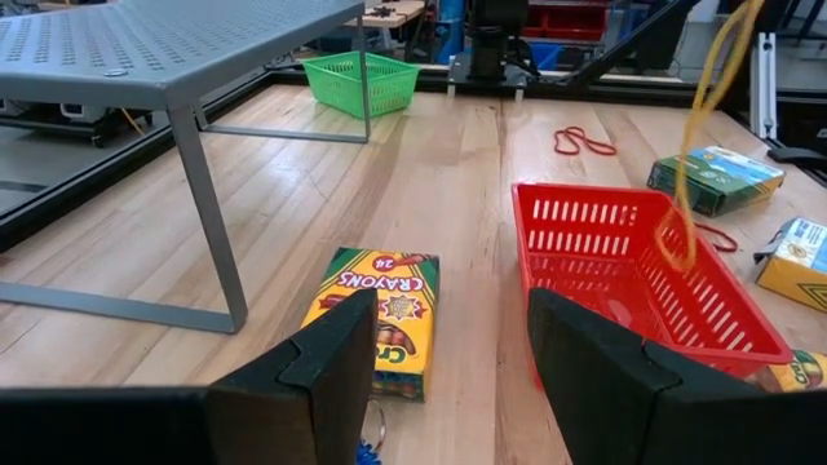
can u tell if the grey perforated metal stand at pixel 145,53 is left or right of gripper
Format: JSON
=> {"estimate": "left"}
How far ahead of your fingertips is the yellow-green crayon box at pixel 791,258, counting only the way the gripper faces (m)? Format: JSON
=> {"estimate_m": 0.169}
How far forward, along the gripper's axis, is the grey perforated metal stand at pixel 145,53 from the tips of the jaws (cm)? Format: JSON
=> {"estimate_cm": 14.7}
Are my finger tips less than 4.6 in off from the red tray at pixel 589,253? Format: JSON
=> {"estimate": false}
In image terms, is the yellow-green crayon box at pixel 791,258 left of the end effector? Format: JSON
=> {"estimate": false}
